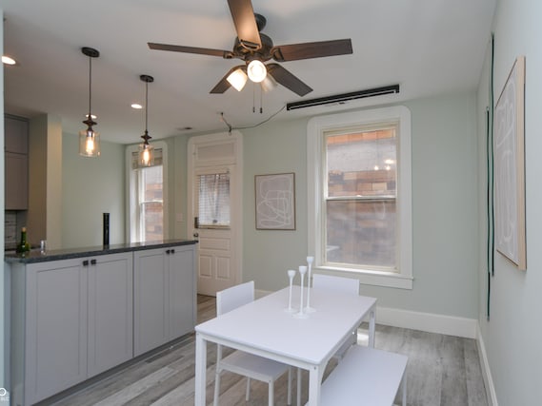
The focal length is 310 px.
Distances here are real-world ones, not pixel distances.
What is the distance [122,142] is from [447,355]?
5818mm

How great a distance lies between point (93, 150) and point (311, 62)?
189 cm

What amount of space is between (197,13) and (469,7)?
5.48 feet

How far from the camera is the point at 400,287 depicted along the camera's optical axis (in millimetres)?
3472

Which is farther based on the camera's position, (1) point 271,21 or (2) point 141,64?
(2) point 141,64

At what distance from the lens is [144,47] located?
2.43 metres

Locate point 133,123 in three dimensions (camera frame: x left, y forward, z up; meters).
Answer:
(1.96, 4.55, 1.15)

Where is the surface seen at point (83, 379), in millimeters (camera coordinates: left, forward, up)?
(1385, 2370, -1311)

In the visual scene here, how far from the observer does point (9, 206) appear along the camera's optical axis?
419 cm

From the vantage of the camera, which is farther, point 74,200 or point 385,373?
point 74,200

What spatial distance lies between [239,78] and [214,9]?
428 mm

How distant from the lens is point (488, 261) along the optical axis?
230 cm

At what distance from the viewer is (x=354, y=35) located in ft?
7.24

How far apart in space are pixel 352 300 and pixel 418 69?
6.83 ft

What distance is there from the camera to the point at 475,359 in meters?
2.69

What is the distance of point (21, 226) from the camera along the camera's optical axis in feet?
14.5

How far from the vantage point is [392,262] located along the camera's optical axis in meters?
3.60

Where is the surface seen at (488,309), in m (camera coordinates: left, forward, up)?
(-1.66, 2.31, -0.82)

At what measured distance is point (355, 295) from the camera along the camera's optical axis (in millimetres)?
2288

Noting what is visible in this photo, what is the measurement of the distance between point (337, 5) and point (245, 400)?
2694 mm

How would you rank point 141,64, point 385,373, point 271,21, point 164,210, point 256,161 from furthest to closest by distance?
point 164,210, point 256,161, point 141,64, point 271,21, point 385,373

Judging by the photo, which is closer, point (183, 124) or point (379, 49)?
point (379, 49)

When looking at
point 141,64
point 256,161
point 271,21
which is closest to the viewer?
point 271,21
